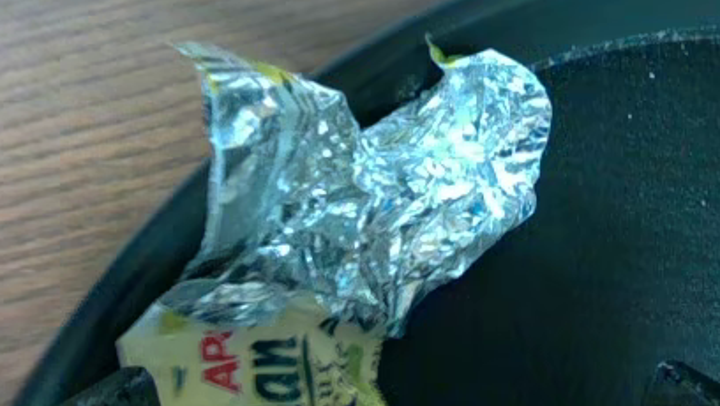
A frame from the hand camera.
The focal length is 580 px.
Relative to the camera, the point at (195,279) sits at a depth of 105 mm.
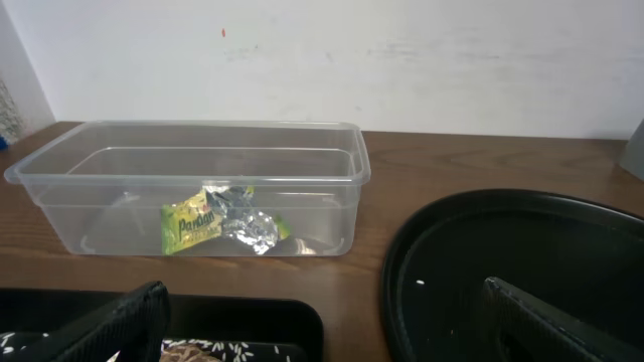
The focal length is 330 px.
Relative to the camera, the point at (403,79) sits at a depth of 565 mm.
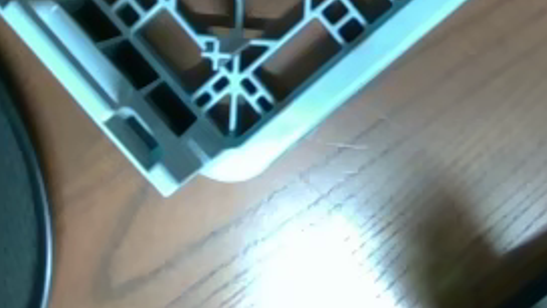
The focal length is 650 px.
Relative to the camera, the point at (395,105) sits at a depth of 379 mm.
